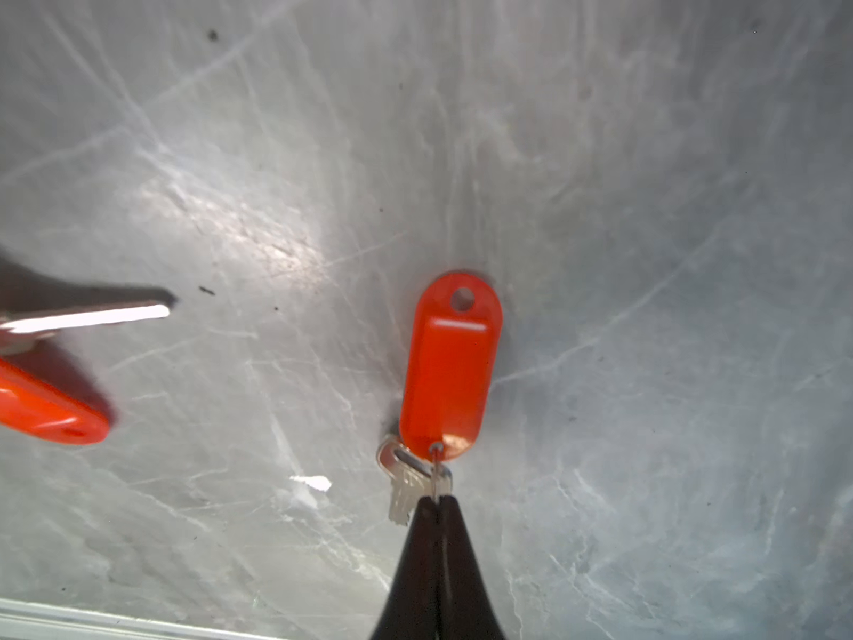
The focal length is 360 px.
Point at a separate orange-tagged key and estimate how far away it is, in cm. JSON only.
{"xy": [458, 316], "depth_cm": 8.8}
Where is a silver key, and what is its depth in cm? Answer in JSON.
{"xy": [412, 472], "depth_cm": 11.4}
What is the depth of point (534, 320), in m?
0.096
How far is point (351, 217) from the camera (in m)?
0.079
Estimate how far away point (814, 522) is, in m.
0.159
